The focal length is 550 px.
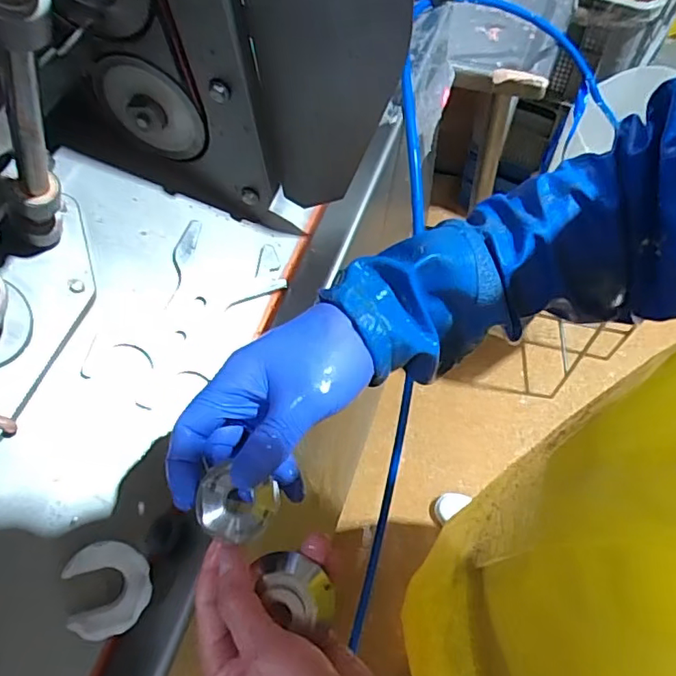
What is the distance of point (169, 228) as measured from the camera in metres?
0.539

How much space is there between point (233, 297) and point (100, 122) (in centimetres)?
21.4

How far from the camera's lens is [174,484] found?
0.322 m

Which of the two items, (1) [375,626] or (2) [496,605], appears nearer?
(2) [496,605]

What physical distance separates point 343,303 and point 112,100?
33.6cm

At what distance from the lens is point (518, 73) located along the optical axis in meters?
0.839

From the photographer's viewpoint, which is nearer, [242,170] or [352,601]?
[242,170]

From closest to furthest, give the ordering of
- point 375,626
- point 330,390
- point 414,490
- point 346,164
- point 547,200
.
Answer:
1. point 330,390
2. point 547,200
3. point 346,164
4. point 375,626
5. point 414,490

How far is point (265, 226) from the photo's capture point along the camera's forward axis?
584 millimetres

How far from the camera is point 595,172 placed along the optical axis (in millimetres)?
368

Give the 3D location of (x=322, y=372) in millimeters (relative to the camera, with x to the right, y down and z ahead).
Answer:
(-9, 20, 315)

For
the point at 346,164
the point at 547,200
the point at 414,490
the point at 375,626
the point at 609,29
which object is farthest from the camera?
the point at 414,490

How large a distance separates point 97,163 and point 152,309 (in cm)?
15.5

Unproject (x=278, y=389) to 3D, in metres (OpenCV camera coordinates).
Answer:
(-0.035, 0.030, 0.320)

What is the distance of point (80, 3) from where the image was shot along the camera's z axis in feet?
1.398

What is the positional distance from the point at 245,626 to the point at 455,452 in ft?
3.964

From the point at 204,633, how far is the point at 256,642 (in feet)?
0.173

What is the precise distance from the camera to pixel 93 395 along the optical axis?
0.466 m

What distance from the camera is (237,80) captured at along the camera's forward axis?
438 millimetres

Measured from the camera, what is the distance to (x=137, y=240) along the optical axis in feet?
1.712

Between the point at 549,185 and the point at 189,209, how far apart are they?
1.156 feet

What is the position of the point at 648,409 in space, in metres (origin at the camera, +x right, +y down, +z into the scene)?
(0.158, 0.036, 0.277)
